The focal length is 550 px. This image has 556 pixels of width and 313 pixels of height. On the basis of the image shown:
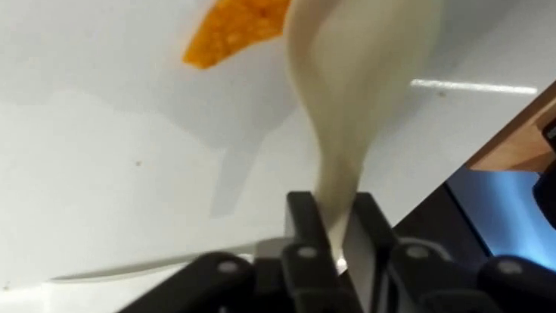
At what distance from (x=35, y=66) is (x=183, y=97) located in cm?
4.0

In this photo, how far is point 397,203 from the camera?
0.259 m

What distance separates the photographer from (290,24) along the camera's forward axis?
0.136m

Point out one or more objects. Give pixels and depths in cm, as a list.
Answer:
- spoon (366, 24): 14.1 cm
- corn chip (260, 1): 13.0 cm

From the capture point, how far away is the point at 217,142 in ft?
0.565

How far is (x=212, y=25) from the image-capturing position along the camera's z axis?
5.20 inches

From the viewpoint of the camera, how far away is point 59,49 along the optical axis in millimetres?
122

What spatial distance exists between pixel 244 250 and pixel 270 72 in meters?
0.112

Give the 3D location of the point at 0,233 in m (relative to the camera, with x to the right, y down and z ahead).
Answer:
(-0.089, 0.025, 0.171)

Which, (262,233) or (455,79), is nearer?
(455,79)

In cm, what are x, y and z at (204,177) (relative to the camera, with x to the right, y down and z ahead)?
(-2.5, 0.7, 18.6)

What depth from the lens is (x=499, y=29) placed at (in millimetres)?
177

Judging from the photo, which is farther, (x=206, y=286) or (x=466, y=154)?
(x=466, y=154)

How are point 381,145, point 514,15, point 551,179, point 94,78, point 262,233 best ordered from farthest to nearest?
point 551,179 > point 262,233 > point 381,145 > point 514,15 > point 94,78

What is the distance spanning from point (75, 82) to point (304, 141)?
0.271ft

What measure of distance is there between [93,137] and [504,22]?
126 millimetres

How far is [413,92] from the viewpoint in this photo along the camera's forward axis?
18.9cm

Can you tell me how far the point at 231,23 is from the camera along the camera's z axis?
0.436 ft
